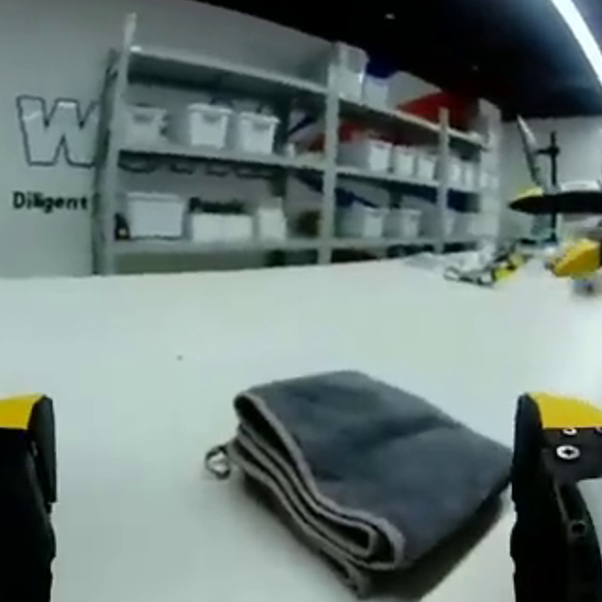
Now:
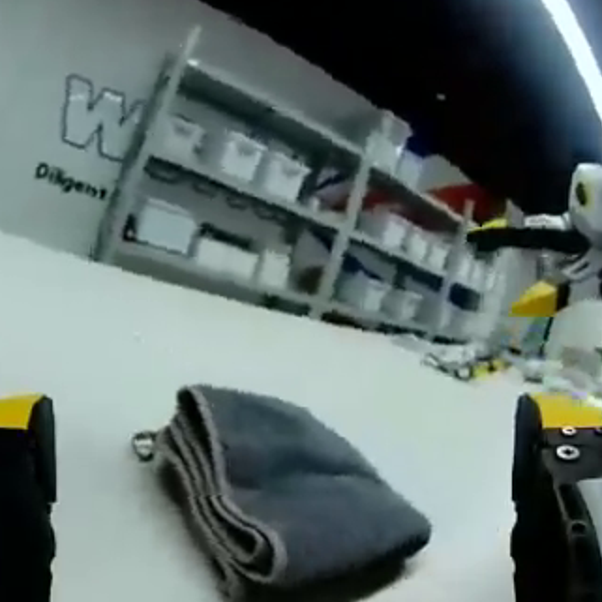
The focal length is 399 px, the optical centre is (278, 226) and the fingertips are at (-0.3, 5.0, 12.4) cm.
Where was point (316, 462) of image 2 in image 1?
[389, 427]
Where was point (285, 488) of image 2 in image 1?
[372, 466]
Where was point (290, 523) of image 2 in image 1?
[392, 504]
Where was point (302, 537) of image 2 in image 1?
[408, 513]
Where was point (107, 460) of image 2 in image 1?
[185, 484]
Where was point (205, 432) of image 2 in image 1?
[275, 434]
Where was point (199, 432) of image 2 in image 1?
[269, 436]
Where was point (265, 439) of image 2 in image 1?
[332, 422]
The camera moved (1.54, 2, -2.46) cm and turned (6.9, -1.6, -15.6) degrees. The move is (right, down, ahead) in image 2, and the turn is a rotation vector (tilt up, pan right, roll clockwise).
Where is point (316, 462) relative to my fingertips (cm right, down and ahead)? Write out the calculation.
Same point in image 1: (389, 427)
Lens distortion: noticeable, but triangulation still works here
With the camera's turn undone = (389, 427) rotated by (-6.9, 1.6, 15.6) degrees = (340, 519)
Shift in y = 519 - 462 = 57 px
Pixels from centre = 519 - 226 = 293 px
Depth = (focal length * move down - pixels from centre * move ahead) / shift = (399 * 2 - 293 * (-2.46)) / 57 = (798 - (-720.78)) / 57 = 1518.78 / 57 = 26.6 cm
Right of the camera ~ 2.9 cm
Down from the camera ~ 18.0 cm
Offset = (right, down, depth) - fingertips = (2.9, 18.0, 26.6) - (-0.3, 5.0, 12.4) = (3.2, 13.0, 14.2) cm
Between the fingers? no
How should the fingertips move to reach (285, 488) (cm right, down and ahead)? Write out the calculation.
Same point in image 1: (372, 466)
Lens distortion: noticeable, but triangulation still works here
With the camera's turn undone = (372, 466) rotated by (-6.9, 1.6, 15.6) degrees = (311, 558)
Shift in y = 558 - 488 = 70 px
Pixels from centre = 558 - 226 = 332 px
Depth = (focal length * move down - pixels from centre * move ahead) / shift = (399 * 2 - 332 * (-2.46)) / 70 = (798 - (-816.72)) / 70 = 1614.72 / 70 = 23.1 cm
Right of the camera ~ 0.5 cm
Down from the camera ~ 18.0 cm
Offset = (right, down, depth) - fingertips = (0.5, 18.0, 23.1) - (-0.3, 5.0, 12.4) = (0.8, 13.0, 10.7) cm
Between the fingers? no
